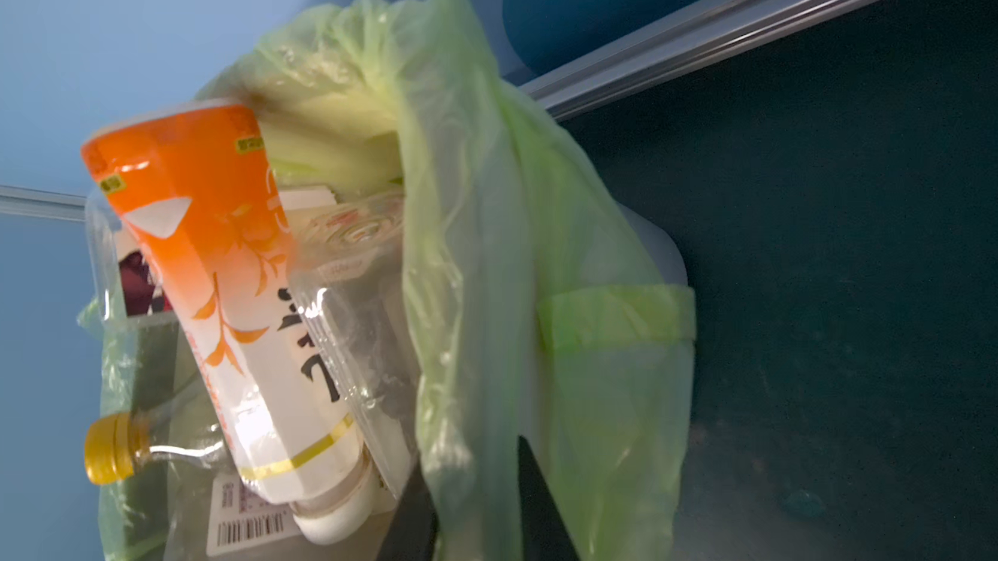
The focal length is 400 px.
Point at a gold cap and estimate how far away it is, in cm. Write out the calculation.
Location: (110, 466)
Edge pixels: (85, 451), (133, 446)
Size in the image = √((133 - 85)² + (451 - 446)²) = 48 px
Actual size ≈ 2.2 cm
Depth = focal length · actual size / size in the image = 400 · 2.2 / 48 = 18.3 cm
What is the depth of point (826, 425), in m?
0.260
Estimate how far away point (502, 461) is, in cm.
8.2
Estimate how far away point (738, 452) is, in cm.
28.8
